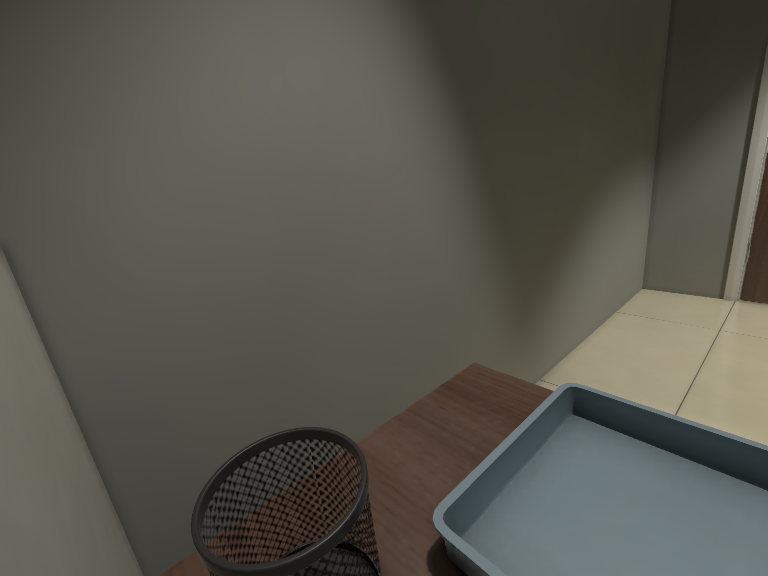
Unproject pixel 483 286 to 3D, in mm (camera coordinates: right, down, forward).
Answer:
(280, -4, 1014)

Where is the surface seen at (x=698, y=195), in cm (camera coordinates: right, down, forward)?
(157.3, -46.3, 180.3)

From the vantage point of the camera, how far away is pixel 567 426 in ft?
1.060

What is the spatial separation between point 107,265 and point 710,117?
238.4cm

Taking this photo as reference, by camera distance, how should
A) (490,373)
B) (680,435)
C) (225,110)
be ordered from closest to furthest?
(680,435) < (490,373) < (225,110)

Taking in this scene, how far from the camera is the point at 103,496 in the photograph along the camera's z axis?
44.9cm

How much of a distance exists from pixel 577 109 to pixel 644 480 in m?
1.307

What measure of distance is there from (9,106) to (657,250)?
8.197 ft

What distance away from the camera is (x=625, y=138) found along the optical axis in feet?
5.128

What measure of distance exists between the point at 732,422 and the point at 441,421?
121.0 cm

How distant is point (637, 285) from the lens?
2027 millimetres

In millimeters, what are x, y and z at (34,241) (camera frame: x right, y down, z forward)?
(-394, -52, 407)

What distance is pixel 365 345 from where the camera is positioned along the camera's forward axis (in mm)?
757

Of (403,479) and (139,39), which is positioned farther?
(139,39)

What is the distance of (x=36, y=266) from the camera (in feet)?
1.348

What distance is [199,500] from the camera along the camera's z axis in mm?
170

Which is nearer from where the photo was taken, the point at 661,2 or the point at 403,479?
the point at 403,479

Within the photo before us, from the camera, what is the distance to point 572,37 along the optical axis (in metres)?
1.131

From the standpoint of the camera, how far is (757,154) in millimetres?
1607

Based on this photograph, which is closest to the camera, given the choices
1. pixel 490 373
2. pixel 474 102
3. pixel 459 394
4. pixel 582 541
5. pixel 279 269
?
pixel 582 541

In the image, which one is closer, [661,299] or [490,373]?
[490,373]

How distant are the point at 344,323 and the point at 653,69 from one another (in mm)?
1954

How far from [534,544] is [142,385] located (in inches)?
19.99
